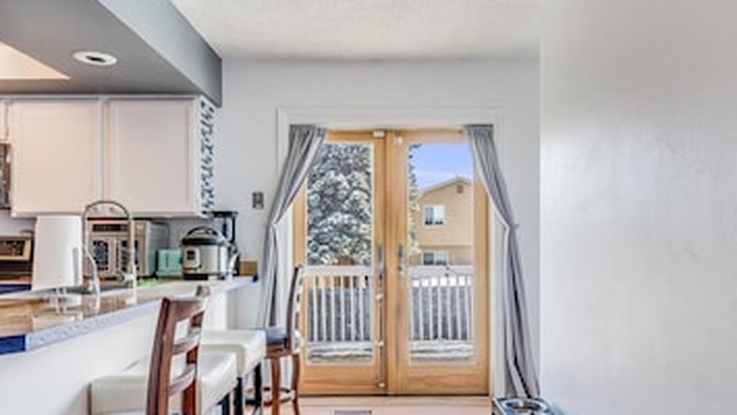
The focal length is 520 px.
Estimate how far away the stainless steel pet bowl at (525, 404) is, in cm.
275.1
